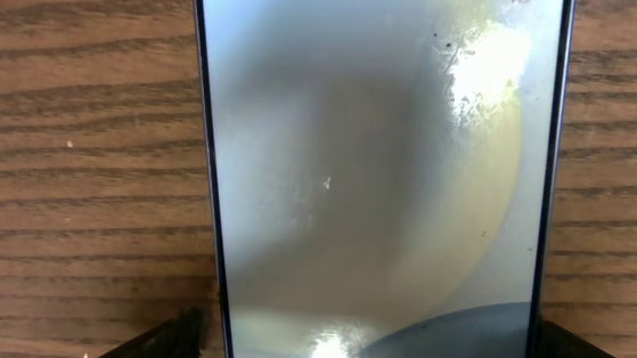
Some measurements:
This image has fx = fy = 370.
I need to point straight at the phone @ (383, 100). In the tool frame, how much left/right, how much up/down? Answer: 0.5 cm to the right and 5.7 cm up.
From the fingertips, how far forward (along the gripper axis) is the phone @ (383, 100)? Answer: Around 1.4 cm.
